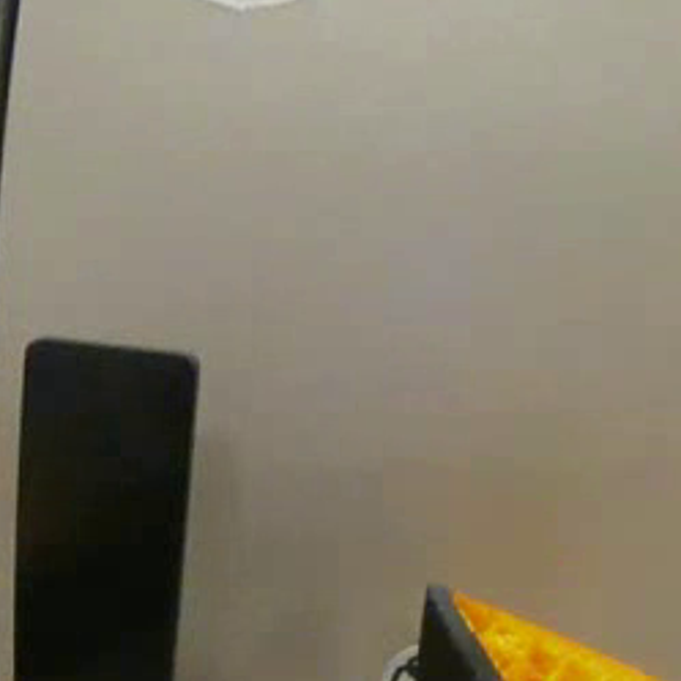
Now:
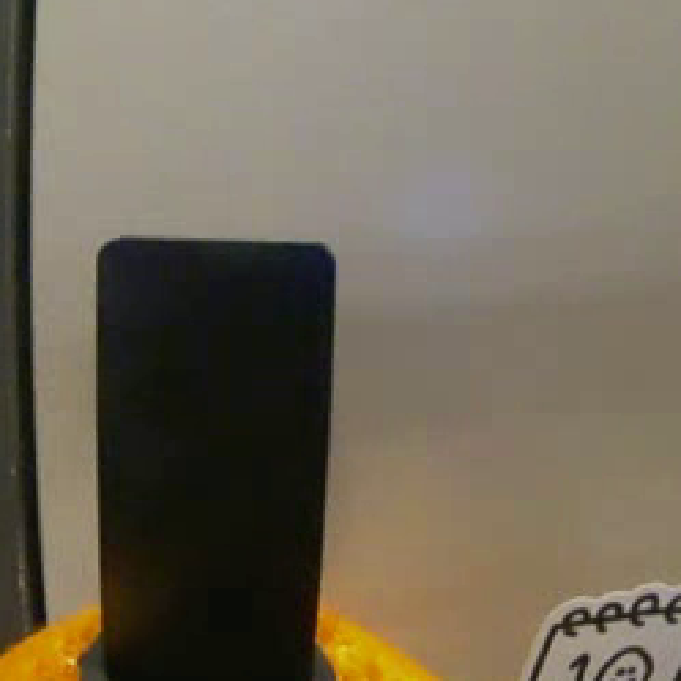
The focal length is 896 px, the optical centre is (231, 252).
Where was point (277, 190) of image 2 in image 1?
[180, 295]
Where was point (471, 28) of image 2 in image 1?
[353, 165]
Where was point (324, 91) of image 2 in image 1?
[224, 215]
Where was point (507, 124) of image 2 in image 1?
[377, 248]
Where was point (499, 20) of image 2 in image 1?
[378, 158]
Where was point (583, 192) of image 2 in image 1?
[440, 308]
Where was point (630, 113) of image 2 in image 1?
[487, 240]
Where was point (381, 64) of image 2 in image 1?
[274, 193]
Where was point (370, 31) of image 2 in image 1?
[267, 165]
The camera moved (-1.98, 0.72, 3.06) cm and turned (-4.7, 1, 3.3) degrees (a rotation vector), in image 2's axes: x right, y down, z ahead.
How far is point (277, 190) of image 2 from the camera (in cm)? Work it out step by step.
Same point in image 1: (180, 295)
Lens distortion: too large to triangulate
Depth ≈ 14.1 cm
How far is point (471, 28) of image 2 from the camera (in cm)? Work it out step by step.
Same point in image 1: (353, 165)
Lens distortion: too large to triangulate
Depth ≈ 13.7 cm
